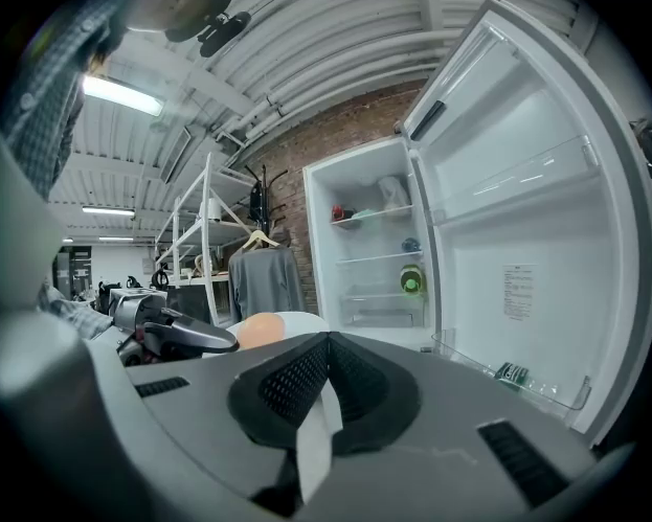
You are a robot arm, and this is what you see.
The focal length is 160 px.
distance camera to point [347, 185]: 789 millimetres.
spatial distance point [354, 214] to point [320, 121]: 1243 millimetres.
red brick wall in view: Yes.
